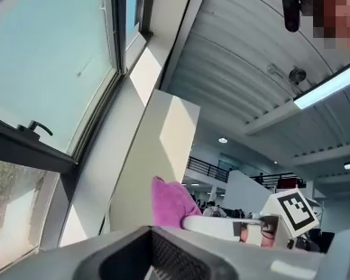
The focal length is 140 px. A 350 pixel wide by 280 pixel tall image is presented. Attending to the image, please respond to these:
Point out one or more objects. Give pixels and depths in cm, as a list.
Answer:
- cloth (172,201): 17.4 cm

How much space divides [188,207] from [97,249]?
14.2cm

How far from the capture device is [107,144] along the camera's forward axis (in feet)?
2.70

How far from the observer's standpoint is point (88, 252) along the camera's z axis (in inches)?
1.86

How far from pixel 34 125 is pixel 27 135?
0.228ft

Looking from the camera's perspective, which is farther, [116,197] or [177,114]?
[177,114]

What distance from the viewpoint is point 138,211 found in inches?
28.75

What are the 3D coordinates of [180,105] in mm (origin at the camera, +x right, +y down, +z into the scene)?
(48, -266, 1056)

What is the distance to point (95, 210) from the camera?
67.9cm

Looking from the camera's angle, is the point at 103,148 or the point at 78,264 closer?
the point at 78,264

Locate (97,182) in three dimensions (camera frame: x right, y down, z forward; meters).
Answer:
(-0.476, 0.256, 0.735)

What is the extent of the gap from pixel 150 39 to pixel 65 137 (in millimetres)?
1208

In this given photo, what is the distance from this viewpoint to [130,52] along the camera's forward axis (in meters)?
1.03

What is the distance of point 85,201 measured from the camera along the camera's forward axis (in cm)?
66.9

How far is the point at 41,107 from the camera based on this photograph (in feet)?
1.22

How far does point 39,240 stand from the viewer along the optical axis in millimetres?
452

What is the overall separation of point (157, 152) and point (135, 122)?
0.27 meters

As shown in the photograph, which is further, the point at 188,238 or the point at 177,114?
the point at 177,114
